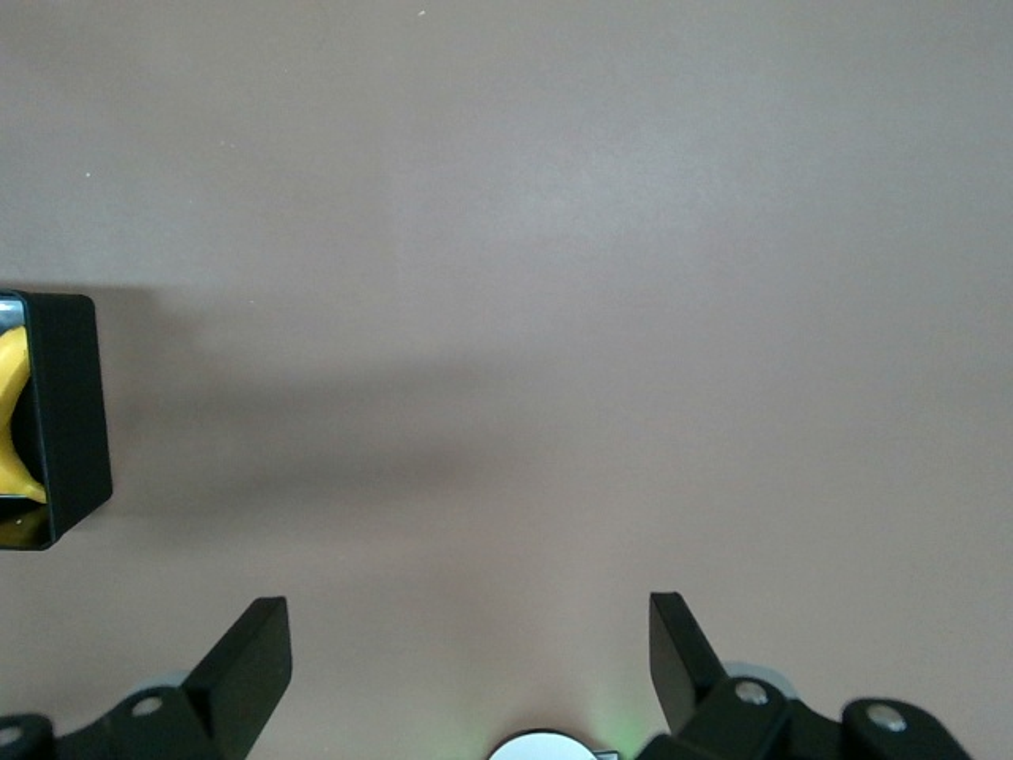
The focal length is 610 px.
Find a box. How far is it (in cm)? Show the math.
Location: (72, 412)
Endpoints: (56, 293), (56, 542)
Size in the image = 542 − 293 = 249 px
Actual size ≈ 23.3 cm
Depth = focal length × actual size ÷ size in the image = 610 × 23.3 ÷ 249 = 57.1 cm
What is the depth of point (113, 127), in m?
0.589
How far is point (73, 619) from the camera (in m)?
0.700
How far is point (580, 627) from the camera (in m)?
0.692
